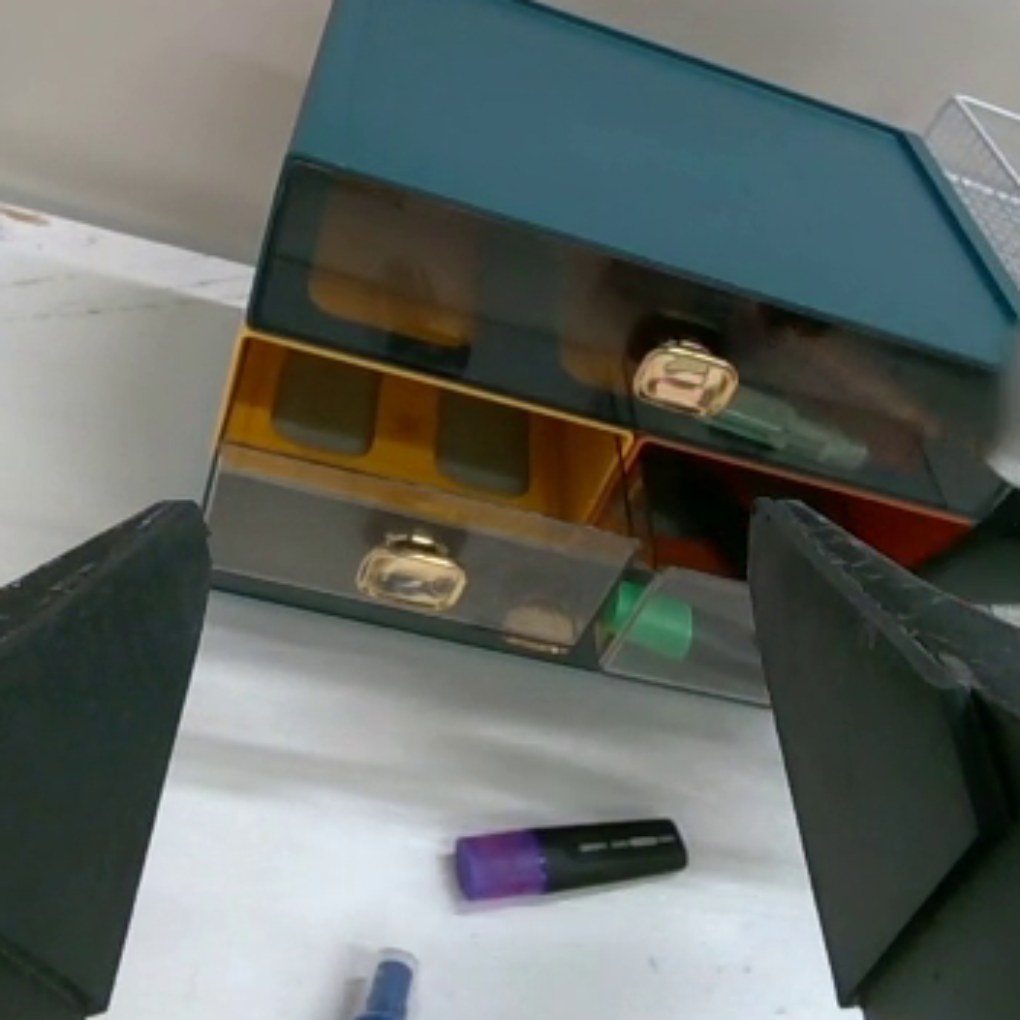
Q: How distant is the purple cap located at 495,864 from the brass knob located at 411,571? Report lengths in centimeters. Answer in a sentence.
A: The 3D distance between the brass knob located at 411,571 and the purple cap located at 495,864 comes to 13.4 centimetres.
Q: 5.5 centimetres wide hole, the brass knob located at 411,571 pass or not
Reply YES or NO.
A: YES
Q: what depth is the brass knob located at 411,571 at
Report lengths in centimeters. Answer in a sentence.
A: The brass knob located at 411,571 sits 41.2 centimetres from the camera.
